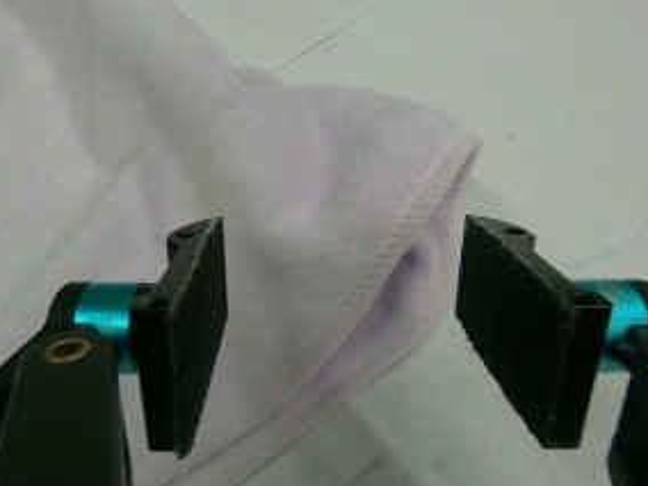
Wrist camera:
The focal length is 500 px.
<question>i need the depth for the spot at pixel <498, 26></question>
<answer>20.3cm.</answer>
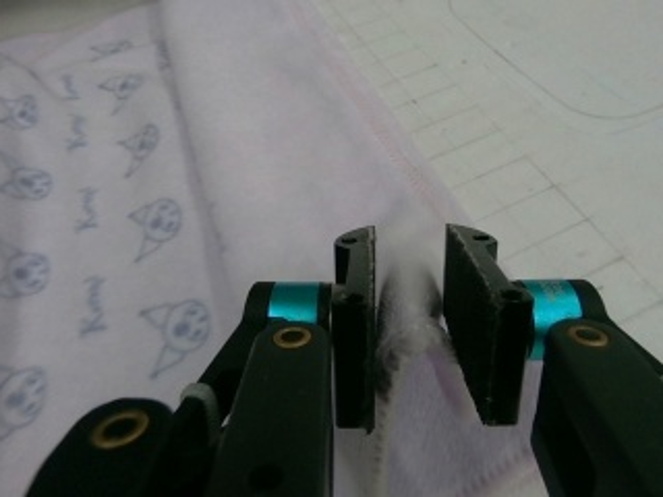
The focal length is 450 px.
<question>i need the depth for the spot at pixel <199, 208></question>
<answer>20.1cm.</answer>
